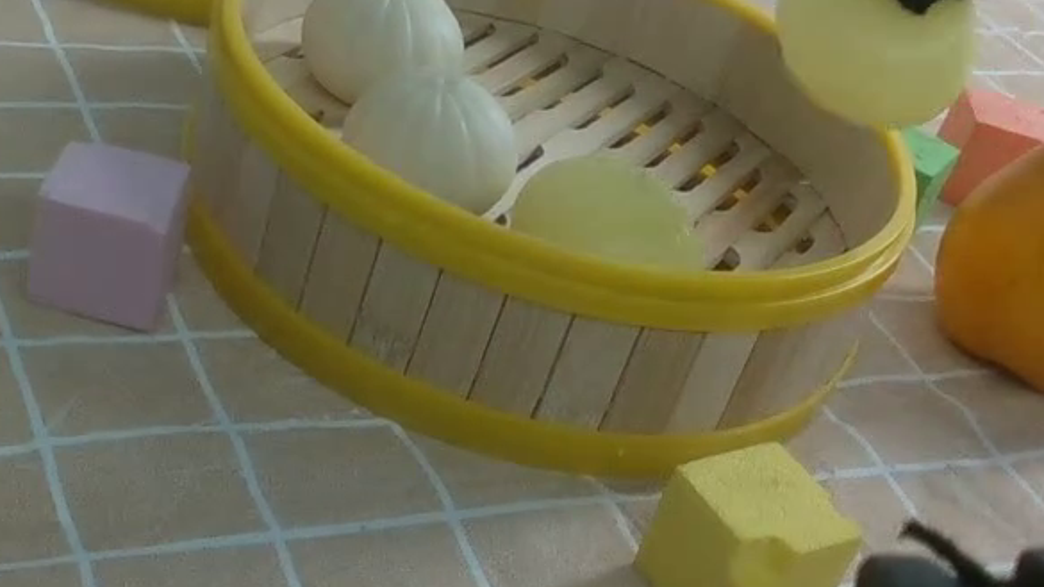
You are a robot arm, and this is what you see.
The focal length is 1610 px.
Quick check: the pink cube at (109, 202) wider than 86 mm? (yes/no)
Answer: No
